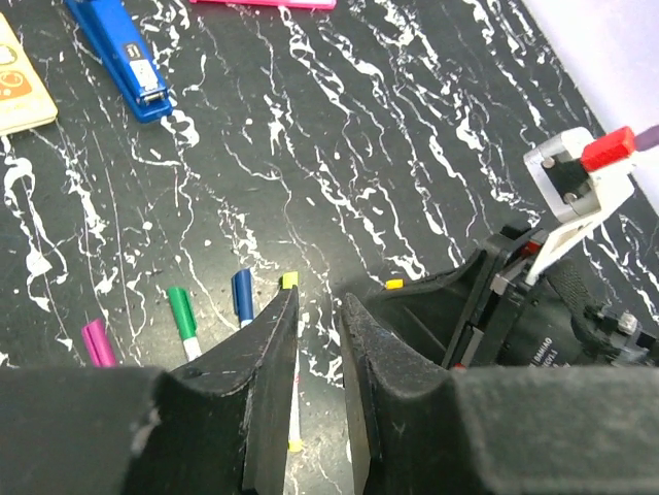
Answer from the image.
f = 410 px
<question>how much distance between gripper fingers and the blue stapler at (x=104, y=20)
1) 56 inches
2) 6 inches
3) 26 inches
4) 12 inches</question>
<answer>4</answer>
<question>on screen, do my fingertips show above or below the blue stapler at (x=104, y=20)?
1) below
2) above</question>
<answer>1</answer>
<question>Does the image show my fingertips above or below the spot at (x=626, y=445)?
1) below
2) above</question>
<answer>2</answer>
